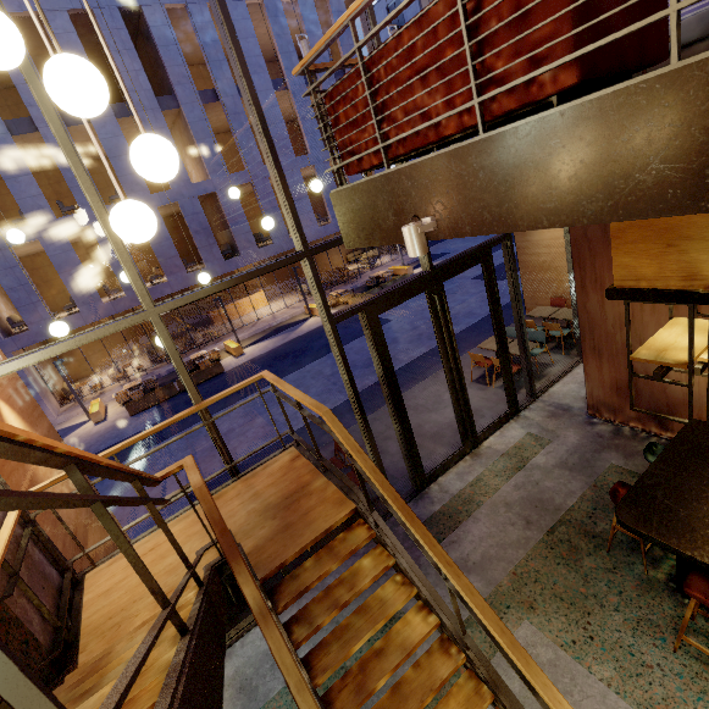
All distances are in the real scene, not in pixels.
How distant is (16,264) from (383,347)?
60.3ft

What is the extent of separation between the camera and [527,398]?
8482 millimetres

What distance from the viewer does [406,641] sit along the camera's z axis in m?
3.36

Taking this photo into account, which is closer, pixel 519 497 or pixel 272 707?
pixel 272 707

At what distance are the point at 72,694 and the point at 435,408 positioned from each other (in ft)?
25.7

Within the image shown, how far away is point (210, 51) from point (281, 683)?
79.3ft

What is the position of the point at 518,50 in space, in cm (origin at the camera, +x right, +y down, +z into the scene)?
(91, -168, 211)

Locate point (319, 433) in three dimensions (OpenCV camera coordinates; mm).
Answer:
(-950, 2135, 10642)

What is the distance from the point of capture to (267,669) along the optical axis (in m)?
5.14

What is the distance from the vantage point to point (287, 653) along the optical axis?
2.48 m

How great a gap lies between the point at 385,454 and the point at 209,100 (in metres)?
20.2

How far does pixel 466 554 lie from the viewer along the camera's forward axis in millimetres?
5713

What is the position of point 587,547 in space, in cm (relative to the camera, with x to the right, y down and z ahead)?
(312, 257, 527)

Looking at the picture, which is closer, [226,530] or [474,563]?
[226,530]

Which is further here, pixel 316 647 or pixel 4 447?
pixel 316 647

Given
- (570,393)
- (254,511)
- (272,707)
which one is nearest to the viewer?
(254,511)

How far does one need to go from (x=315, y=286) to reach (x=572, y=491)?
16.6ft

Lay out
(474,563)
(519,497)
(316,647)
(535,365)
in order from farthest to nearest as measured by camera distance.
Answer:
(535,365) > (519,497) > (474,563) > (316,647)

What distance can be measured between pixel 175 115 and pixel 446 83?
874 inches

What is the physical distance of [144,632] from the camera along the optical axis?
286cm

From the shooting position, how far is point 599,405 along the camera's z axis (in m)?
7.24

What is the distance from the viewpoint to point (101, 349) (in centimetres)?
2459

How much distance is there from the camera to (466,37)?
220 centimetres
